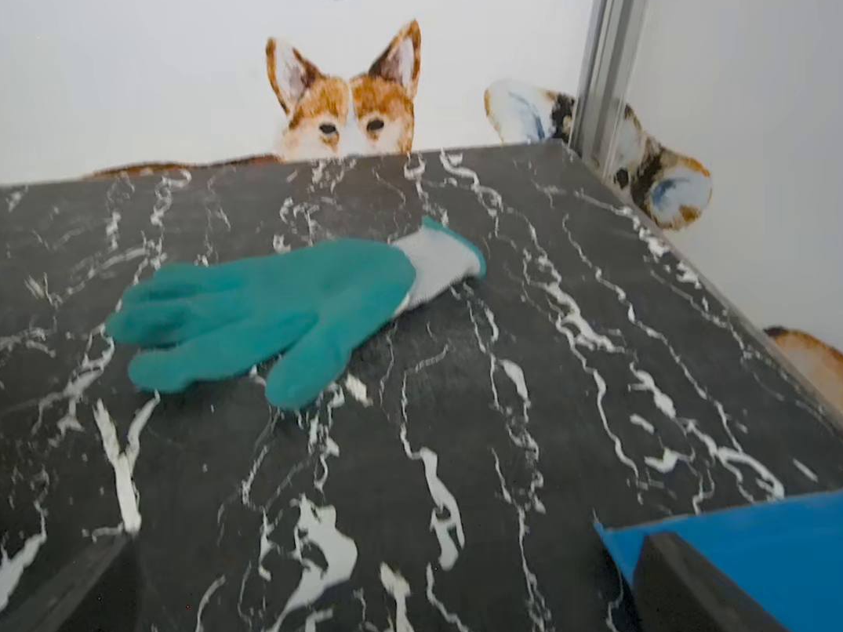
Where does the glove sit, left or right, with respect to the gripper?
Left
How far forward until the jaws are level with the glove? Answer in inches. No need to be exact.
Around 8 inches
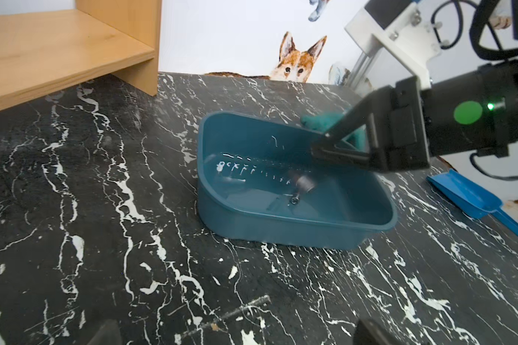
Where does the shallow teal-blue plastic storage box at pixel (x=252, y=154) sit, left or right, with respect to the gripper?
Right
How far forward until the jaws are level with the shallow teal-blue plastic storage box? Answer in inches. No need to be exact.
Around 12 inches
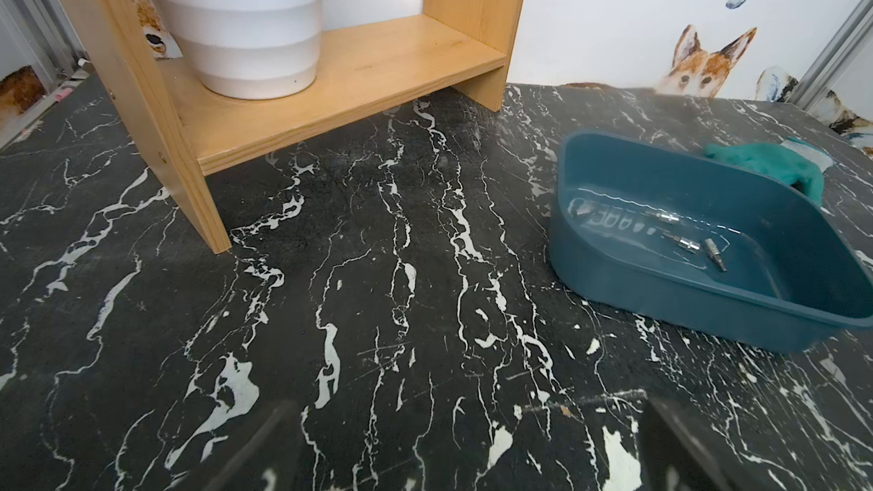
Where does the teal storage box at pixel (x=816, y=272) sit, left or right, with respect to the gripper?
Right
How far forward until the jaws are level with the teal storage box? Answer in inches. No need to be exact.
Around 8 inches
